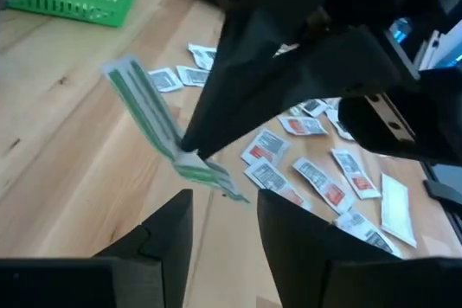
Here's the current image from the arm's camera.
Along the gripper's pointing direction, the slanting strip seen at (144, 101) lies ahead of the fingertips by 0.6 cm.
To face the slanting strip seen at (144, 101) head-on, the hand should translate 3.1 cm to the left and 3.9 cm up.
